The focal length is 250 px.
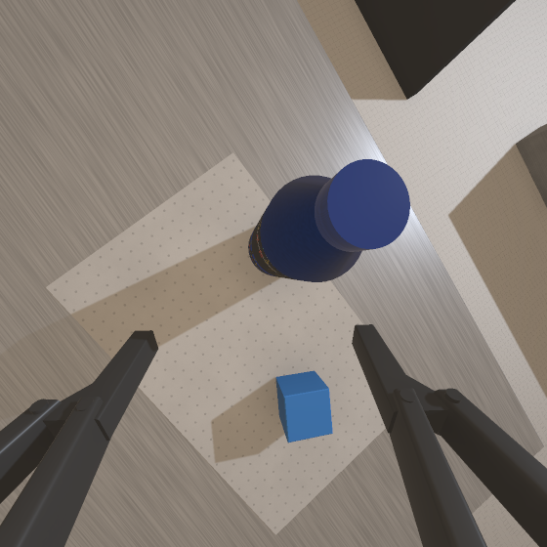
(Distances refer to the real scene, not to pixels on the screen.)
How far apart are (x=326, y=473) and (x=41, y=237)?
35.7 cm

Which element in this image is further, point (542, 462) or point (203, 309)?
point (542, 462)

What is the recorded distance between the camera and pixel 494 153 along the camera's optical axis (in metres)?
1.245

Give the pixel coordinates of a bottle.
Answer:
(341, 217)

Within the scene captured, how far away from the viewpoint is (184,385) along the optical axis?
0.242m

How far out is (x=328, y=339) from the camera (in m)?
0.266

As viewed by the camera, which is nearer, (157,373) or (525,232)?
(157,373)

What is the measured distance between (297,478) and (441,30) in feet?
4.540

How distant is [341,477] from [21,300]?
35.4cm

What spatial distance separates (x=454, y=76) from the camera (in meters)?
1.200

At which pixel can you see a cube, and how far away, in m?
[304, 405], 0.219 m

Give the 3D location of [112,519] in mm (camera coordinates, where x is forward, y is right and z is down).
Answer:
(234, -148, 227)

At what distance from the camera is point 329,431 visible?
224mm

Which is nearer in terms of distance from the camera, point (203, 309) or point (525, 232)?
point (203, 309)

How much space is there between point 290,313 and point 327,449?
151mm

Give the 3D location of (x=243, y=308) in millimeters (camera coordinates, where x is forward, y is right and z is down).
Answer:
(250, -29, 34)

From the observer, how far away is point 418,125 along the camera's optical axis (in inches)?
46.17

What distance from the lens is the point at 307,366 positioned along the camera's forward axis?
262 millimetres

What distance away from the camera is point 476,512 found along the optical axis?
1.260 m
